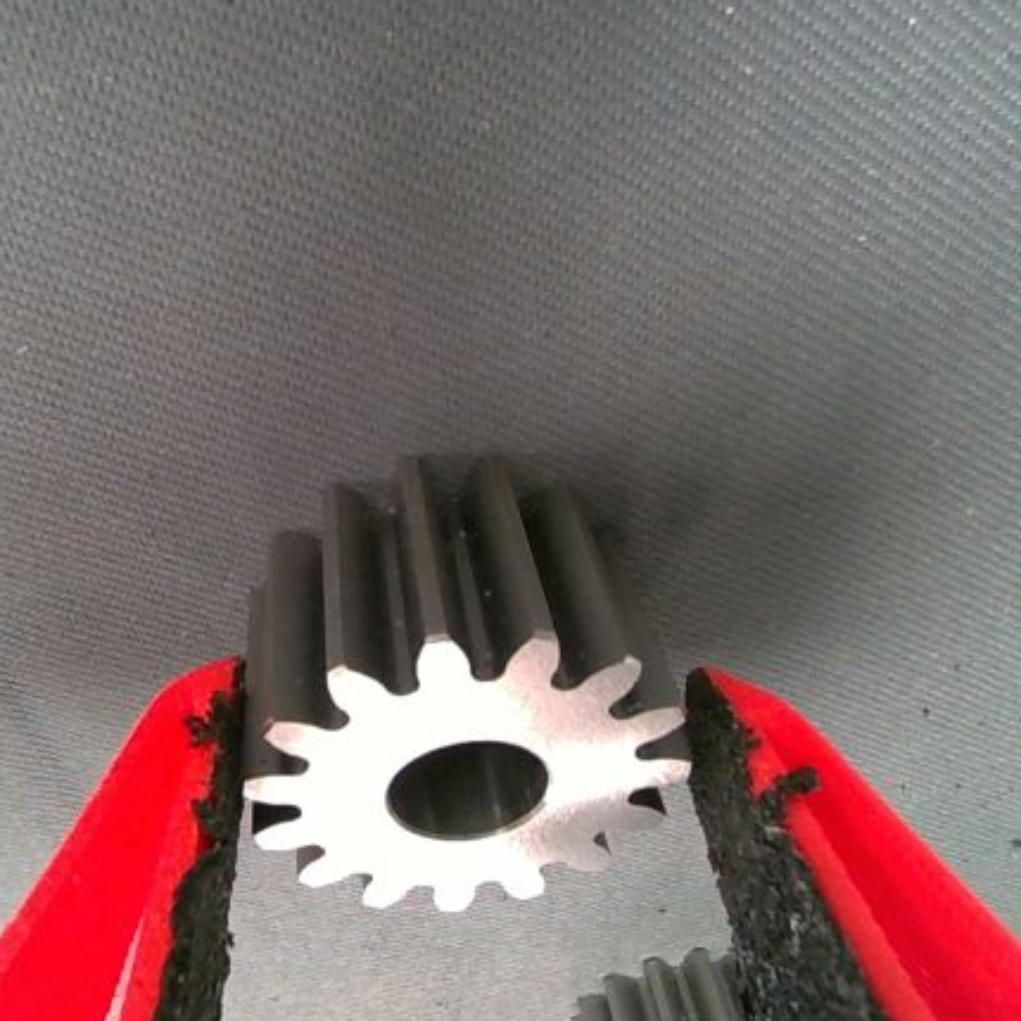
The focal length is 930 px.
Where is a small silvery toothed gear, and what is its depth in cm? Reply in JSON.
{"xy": [466, 713], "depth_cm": 7.9}
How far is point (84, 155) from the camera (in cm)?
7.2
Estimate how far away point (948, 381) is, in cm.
9.0
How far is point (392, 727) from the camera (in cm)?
7.9
